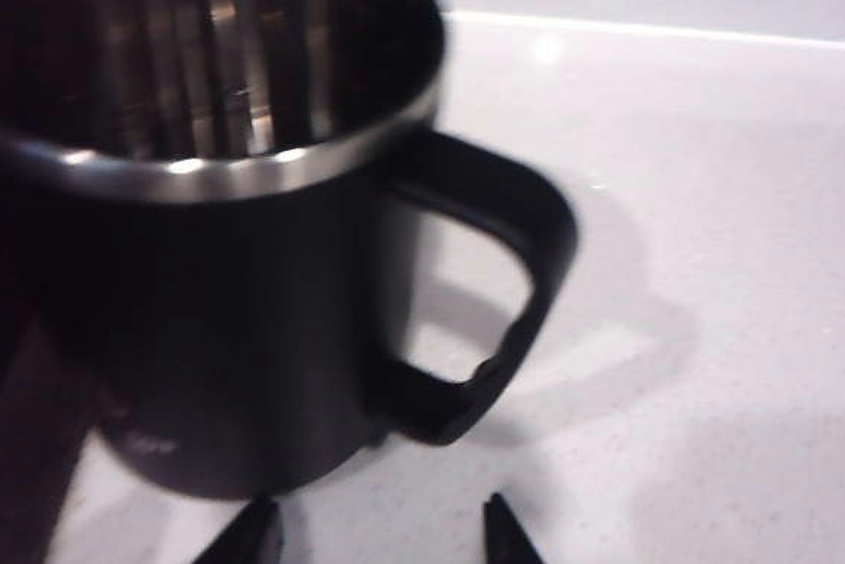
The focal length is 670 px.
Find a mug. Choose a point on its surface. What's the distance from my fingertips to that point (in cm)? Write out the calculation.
Where the fingertips would meet: pixel (386, 519), depth ~ 9.6 cm
Mug: pixel (212, 162), depth ~ 9.1 cm
Ahead = object depth - fingertip depth = 9.1 - 9.6 = -0.5 cm
Right of the fingertips ~ -2.3 cm
Down from the fingertips ~ -5.0 cm
Straight-line distance = sqrt(ahead**2 + right**2 + down**2) = sqrt((-0.5)**2 + (-2.3)**2 + (-5.0)**2) = 5.5 cm
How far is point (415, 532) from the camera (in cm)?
16.8
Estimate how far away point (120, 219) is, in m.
0.10
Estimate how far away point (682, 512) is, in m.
0.18
